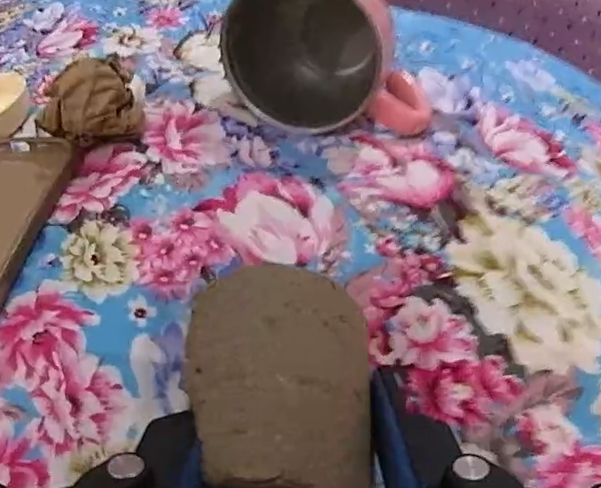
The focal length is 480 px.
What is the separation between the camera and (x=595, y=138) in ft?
0.773

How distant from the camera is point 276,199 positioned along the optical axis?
18.6 centimetres

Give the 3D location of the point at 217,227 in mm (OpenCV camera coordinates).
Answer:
(-30, -6, 173)

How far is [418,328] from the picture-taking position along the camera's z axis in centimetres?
14.8

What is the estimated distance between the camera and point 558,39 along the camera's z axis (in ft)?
2.391

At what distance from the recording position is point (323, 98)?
0.715 ft

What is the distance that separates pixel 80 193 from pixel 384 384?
148 millimetres

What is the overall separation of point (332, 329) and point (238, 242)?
0.242 feet

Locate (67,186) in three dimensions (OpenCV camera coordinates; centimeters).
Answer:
(-10.0, -2.5, 18.7)

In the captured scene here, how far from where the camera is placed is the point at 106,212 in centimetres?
17.7

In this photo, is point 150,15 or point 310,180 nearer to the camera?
point 310,180

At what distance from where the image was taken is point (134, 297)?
0.492ft

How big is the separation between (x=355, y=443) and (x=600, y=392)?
0.095 metres

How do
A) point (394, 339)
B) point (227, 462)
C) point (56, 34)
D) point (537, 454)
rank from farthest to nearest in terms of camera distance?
point (56, 34)
point (394, 339)
point (537, 454)
point (227, 462)

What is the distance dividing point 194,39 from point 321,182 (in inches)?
6.16

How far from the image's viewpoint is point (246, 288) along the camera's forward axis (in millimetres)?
108

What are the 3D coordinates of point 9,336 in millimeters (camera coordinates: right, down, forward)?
(-95, 30, 134)

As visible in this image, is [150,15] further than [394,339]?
Yes

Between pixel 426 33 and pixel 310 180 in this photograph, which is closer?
pixel 310 180

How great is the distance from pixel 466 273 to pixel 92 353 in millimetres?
128

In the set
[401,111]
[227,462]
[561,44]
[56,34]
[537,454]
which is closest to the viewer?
[227,462]

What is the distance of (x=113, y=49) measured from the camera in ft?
0.884

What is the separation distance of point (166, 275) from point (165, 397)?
0.044m
